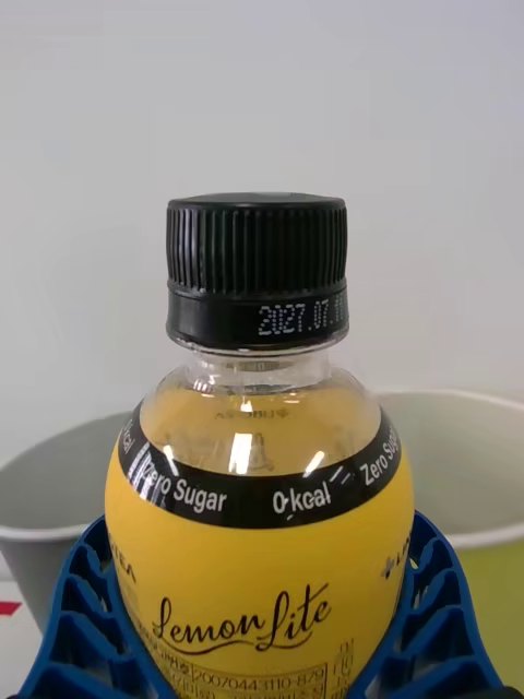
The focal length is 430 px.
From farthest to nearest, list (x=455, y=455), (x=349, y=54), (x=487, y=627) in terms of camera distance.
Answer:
1. (x=455, y=455)
2. (x=349, y=54)
3. (x=487, y=627)

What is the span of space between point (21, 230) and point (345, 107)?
0.987 feet

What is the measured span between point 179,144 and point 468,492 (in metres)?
0.371

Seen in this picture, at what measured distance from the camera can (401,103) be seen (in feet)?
1.036

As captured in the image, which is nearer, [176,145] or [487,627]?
[487,627]

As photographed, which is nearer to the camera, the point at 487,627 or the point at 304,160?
the point at 487,627

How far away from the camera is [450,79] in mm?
307

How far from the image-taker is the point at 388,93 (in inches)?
12.43

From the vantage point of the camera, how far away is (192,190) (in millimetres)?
358

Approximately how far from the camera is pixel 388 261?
346mm

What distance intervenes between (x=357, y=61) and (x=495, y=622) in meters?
0.375

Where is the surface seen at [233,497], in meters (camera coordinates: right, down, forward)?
(-0.005, 0.027, 0.077)

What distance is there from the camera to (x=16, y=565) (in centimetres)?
28.5

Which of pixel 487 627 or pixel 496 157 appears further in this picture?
pixel 496 157

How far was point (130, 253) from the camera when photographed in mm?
378

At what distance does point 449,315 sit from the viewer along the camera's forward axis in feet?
1.144

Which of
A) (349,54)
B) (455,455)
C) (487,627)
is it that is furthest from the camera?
(455,455)

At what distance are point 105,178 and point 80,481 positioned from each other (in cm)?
26.6

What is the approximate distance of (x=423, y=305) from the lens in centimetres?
35.1

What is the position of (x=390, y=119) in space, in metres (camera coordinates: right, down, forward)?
(0.098, -0.174, 0.320)

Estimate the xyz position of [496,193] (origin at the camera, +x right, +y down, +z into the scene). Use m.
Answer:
(0.178, -0.118, 0.320)

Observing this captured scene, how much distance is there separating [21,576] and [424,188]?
40.6 centimetres

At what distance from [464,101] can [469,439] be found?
0.257 meters
